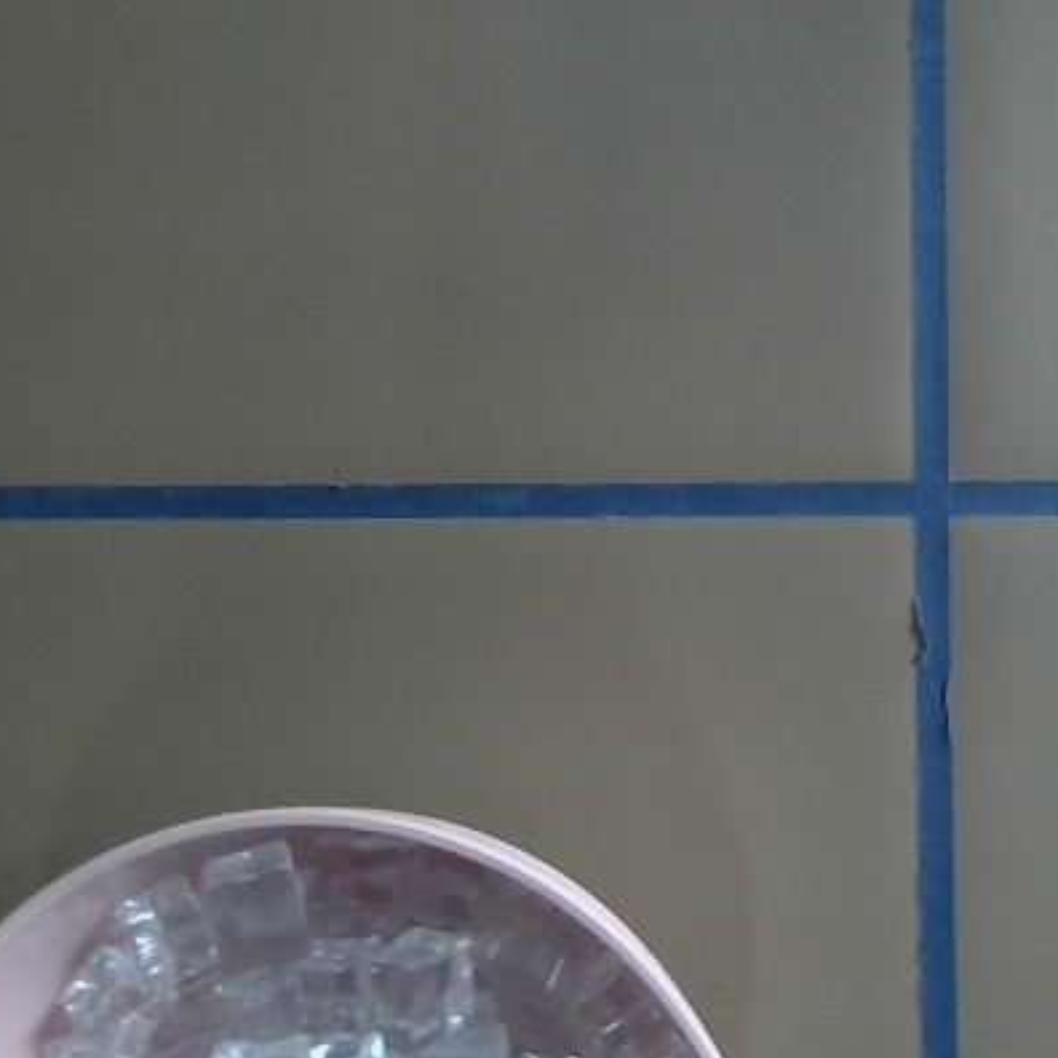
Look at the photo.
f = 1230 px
Q1. How wide does the hand have to open to take the ice at [255, 896]?
A1. Approximately 24 mm.

Q2. what depth is the ice at [255, 896] at
A2. Approximately 310 mm.

